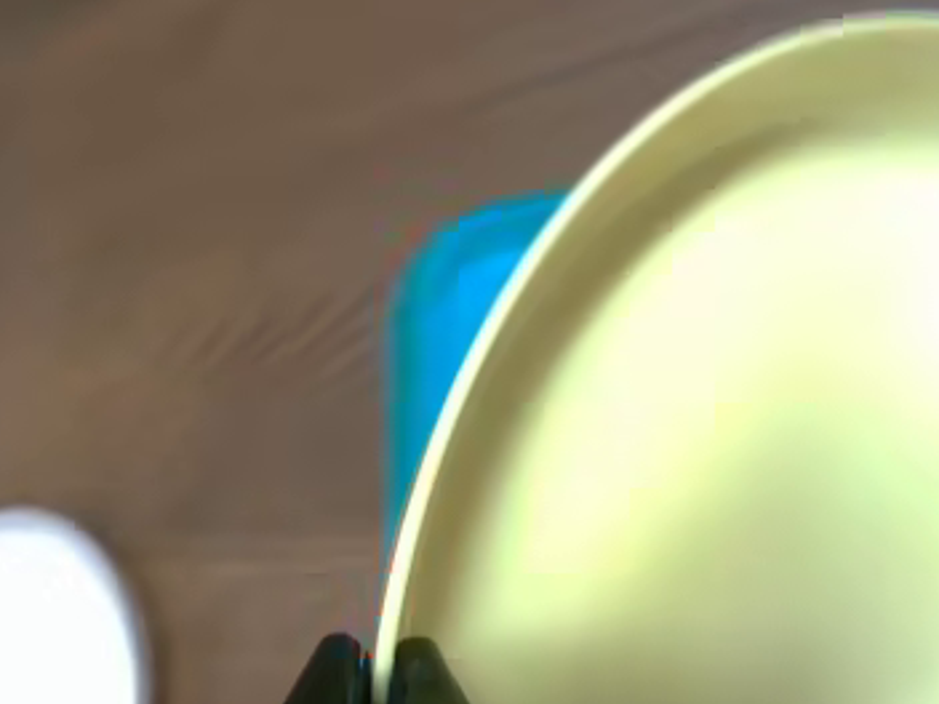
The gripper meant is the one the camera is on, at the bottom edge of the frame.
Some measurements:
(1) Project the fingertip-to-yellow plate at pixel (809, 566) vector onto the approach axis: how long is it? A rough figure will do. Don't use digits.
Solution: three centimetres
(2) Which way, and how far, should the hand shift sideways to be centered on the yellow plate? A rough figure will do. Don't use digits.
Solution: seven centimetres to the right
